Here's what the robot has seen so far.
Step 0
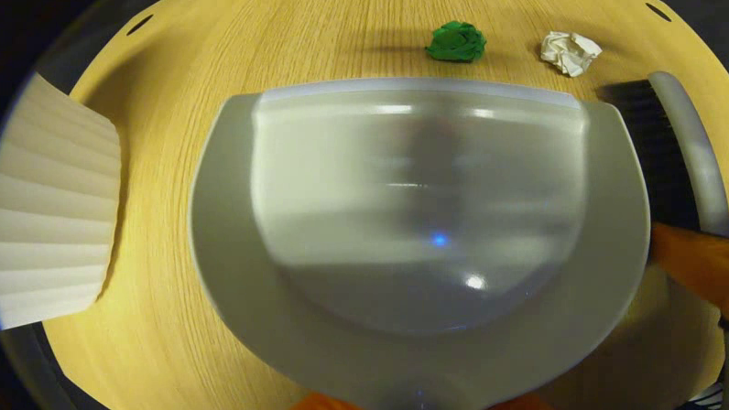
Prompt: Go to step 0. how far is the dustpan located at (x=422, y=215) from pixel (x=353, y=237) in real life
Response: about 1.6 in

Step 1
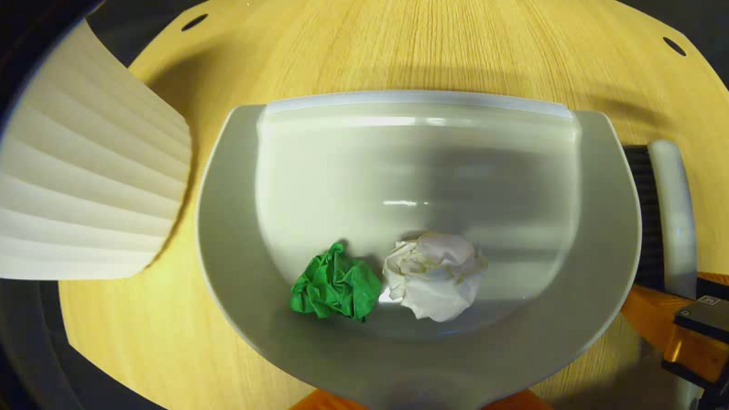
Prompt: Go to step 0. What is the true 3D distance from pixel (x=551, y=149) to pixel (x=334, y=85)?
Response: about 5.5 in

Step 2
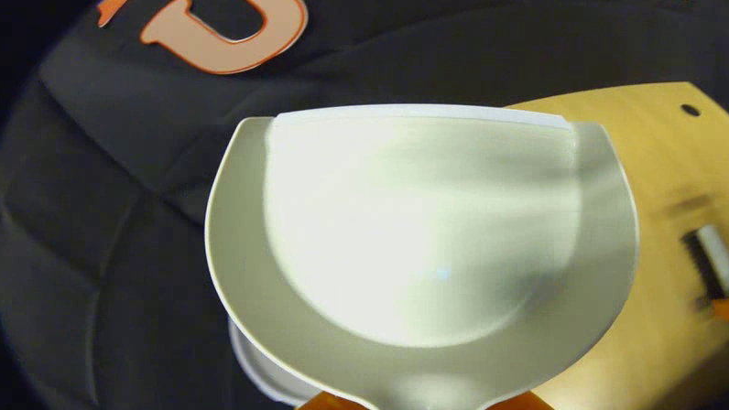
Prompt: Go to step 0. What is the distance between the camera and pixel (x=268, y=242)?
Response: about 6.7 in

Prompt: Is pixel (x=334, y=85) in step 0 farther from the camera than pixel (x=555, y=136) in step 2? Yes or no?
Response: yes

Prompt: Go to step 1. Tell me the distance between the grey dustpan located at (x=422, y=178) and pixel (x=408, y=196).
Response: about 0.6 in

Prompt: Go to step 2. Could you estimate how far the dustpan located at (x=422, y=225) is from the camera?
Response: about 5.9 in

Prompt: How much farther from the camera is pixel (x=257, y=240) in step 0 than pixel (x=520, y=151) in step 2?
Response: 0.9 in

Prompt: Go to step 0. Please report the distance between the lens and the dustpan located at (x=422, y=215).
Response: about 6.4 in

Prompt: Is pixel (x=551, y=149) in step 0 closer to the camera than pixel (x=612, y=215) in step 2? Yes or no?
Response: no

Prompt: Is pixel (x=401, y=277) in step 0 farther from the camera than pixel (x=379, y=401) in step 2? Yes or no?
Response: yes

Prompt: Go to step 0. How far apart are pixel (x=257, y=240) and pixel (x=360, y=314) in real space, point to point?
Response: about 3.0 in

